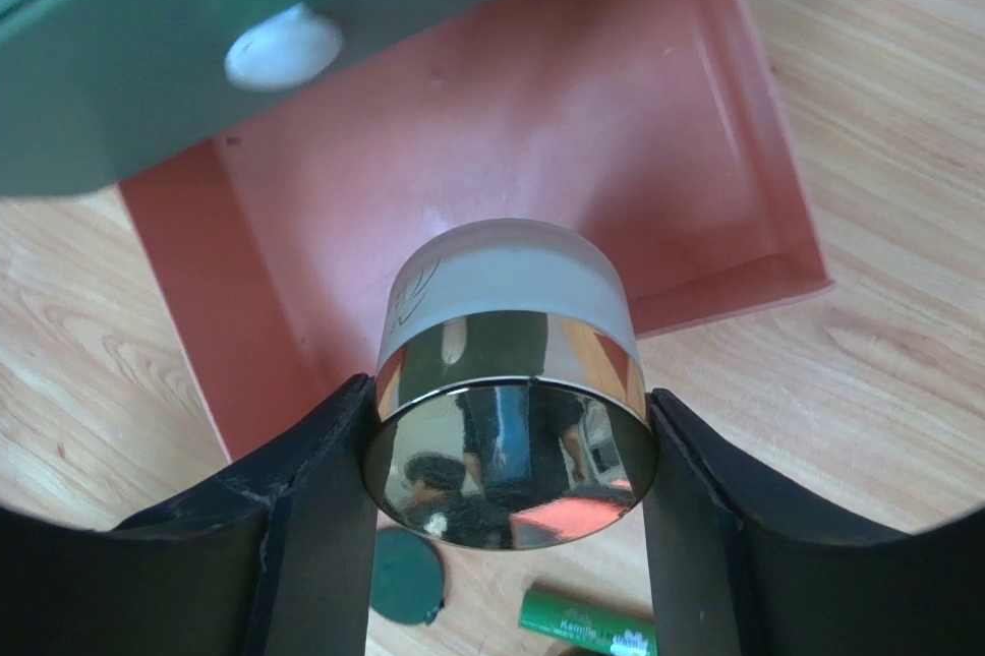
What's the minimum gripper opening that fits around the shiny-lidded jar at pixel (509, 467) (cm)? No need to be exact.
The shiny-lidded jar at pixel (509, 467): about 5 cm.
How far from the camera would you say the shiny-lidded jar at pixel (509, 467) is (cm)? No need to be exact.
About 12 cm from the camera.
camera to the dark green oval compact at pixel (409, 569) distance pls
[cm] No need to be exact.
Approximately 34 cm.
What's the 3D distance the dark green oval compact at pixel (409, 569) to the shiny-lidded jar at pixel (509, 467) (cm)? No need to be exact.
About 25 cm apart.
